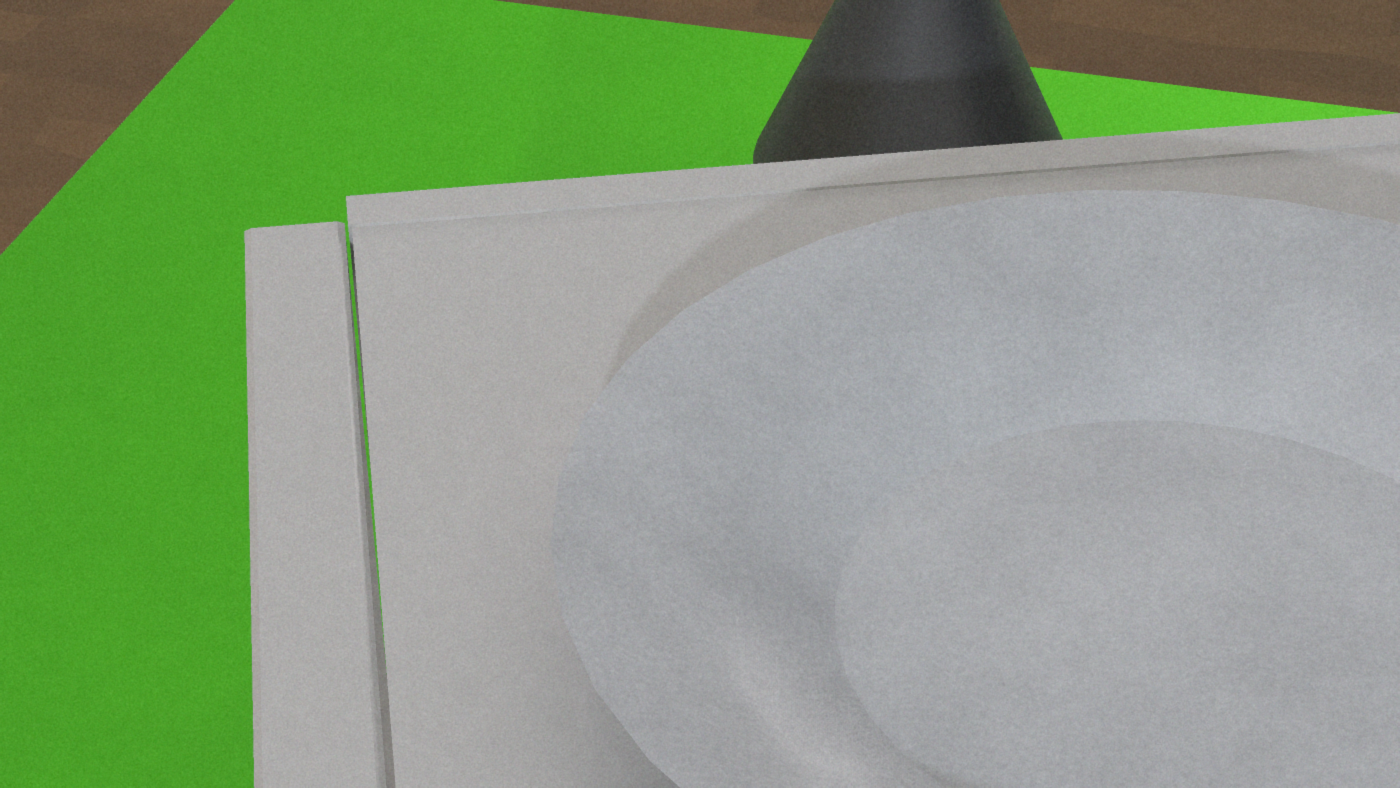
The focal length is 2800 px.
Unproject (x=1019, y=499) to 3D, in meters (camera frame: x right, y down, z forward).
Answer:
(0.038, 0.013, 0.332)

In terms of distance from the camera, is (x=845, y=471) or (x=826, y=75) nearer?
(x=845, y=471)

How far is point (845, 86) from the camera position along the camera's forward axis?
495mm

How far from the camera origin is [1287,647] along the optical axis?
30.9 centimetres

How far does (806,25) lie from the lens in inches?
106.10

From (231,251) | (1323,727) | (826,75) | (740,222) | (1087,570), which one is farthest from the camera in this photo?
(231,251)

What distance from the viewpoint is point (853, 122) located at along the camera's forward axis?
0.494 m

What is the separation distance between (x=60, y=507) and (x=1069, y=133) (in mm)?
301

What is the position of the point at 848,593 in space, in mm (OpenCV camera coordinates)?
(17, 23, 318)

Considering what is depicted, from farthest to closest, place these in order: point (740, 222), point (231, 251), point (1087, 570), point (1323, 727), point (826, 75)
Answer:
point (231, 251), point (826, 75), point (740, 222), point (1087, 570), point (1323, 727)

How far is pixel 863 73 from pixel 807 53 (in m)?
0.019

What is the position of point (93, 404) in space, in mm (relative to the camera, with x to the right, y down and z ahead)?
(-146, 3, 672)

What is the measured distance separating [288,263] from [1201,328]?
124 mm

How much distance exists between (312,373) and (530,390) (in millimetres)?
29

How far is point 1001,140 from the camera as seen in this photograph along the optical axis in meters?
0.496

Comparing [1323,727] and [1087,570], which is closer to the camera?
[1323,727]

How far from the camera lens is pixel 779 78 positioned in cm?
80.4

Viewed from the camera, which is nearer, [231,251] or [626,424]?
[626,424]

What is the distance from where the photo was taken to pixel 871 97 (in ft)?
1.615

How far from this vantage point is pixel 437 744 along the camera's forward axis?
0.303 meters

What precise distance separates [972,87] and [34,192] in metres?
2.058

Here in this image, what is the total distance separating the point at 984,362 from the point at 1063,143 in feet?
0.238

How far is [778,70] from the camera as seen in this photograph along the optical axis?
0.808 m
